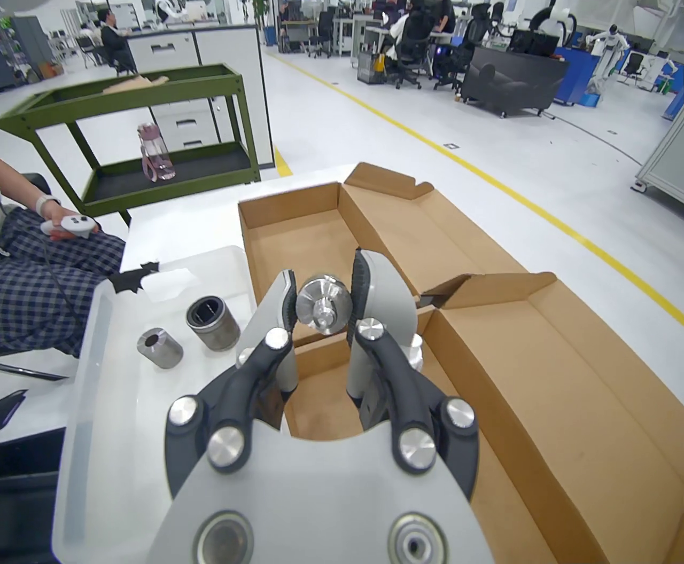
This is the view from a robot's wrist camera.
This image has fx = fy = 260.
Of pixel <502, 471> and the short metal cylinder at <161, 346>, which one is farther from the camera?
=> I think the short metal cylinder at <161, 346>.
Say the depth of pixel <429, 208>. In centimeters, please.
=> Roughly 59.5 cm from the viewpoint.
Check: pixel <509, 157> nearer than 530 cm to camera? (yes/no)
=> yes
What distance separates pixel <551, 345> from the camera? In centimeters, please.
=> 34.2 cm.
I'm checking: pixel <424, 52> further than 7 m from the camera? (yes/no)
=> no
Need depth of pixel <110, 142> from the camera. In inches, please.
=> It's 94.2 in away.
